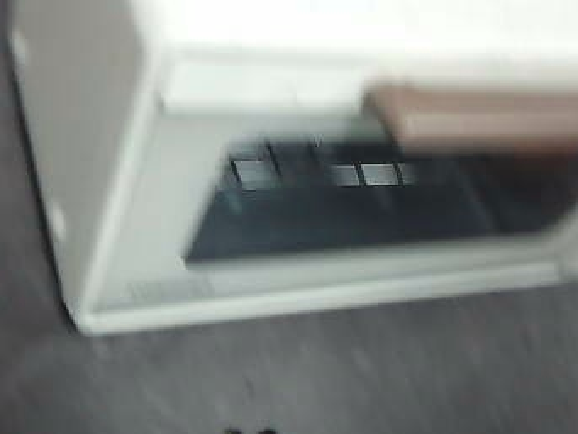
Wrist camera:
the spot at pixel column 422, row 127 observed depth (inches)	10.3
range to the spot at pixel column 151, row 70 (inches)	9.4
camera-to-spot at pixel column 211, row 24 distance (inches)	9.3
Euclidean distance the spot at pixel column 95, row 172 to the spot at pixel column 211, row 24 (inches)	3.6
